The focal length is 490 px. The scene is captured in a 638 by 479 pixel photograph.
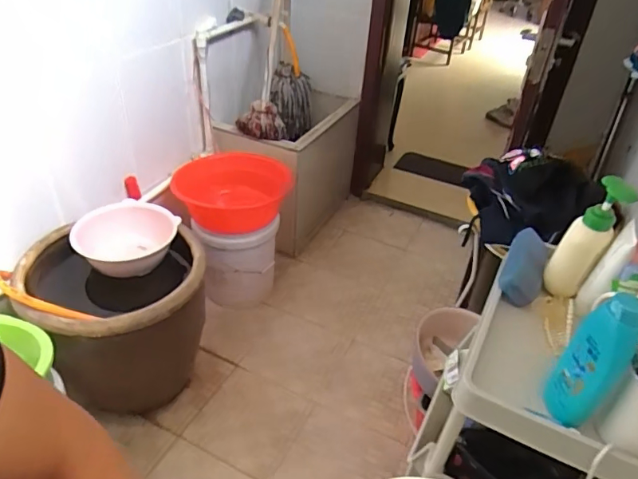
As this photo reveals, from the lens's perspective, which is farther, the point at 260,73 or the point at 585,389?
the point at 260,73

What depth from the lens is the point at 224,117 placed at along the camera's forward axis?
6.158 ft

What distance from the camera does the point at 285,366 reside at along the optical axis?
1908 millimetres

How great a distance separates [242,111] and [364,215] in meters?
0.909

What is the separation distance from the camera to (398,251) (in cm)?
229.9

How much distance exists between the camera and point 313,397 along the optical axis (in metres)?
1.800

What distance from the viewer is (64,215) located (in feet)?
5.248

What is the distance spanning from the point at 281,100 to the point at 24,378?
1.876 m

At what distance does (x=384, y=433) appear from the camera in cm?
167.4

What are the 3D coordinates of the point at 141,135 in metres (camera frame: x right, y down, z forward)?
(-0.602, -0.353, 1.648)

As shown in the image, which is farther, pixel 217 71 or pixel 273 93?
pixel 273 93

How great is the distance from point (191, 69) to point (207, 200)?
1.544 ft

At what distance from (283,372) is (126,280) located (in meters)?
0.721

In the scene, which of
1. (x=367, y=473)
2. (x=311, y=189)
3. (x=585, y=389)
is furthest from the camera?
(x=311, y=189)

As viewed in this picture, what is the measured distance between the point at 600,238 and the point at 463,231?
77.8 centimetres

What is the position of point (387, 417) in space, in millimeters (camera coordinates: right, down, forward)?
(241, 621, 1714)

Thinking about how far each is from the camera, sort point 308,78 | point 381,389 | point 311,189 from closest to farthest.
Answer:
point 381,389 → point 308,78 → point 311,189

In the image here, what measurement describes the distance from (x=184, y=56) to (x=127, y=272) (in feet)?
2.323

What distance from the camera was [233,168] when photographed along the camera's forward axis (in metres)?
1.796

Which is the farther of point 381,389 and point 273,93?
point 273,93

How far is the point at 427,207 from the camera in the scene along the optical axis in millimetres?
2313

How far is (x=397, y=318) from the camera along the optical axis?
2.088m

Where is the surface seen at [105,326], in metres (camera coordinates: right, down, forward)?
(-0.519, 0.212, 1.180)
